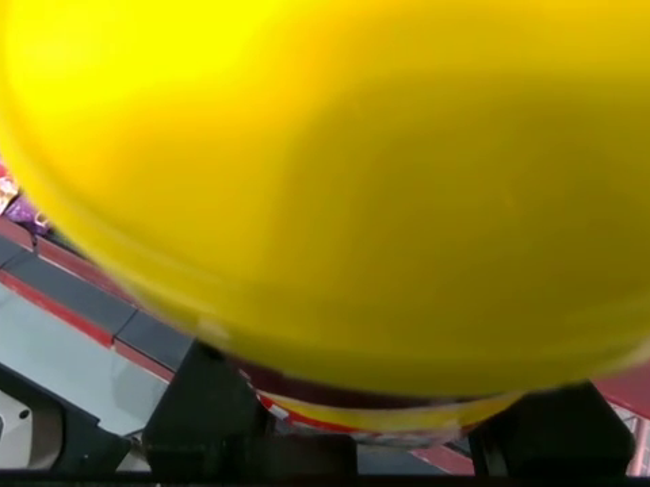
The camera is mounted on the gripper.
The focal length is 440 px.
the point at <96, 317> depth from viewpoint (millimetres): 1146
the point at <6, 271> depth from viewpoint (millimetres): 1219
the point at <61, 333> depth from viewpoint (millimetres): 1228
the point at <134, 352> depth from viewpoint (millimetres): 1117
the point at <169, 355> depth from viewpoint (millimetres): 1097
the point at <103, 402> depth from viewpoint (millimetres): 1134
